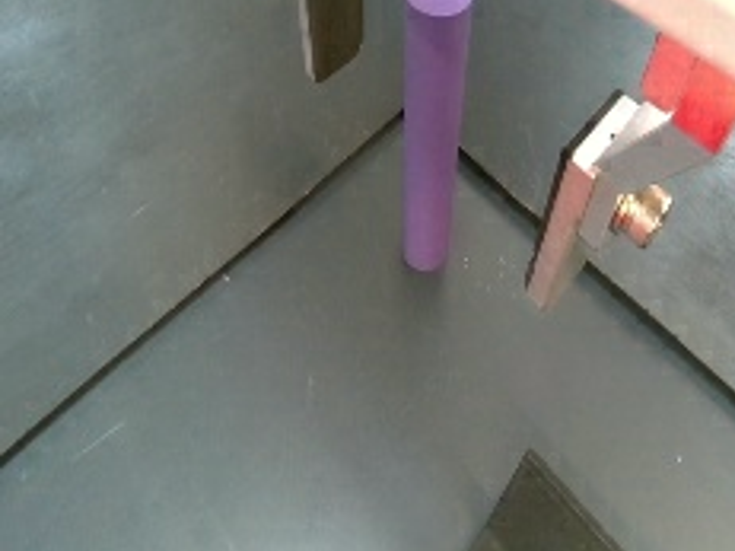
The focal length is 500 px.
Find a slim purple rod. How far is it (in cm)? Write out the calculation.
Pixel: (437, 122)
Edge pixels: (407, 119), (461, 119)
Apparent size = 461 - 407 = 54 px
Real size ≈ 2.9 cm
Depth = focal length · real size / apparent size = 500 · 2.9 / 54 = 26.9 cm
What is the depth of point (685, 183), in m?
0.31
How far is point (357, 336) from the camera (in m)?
0.32
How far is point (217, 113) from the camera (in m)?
0.33
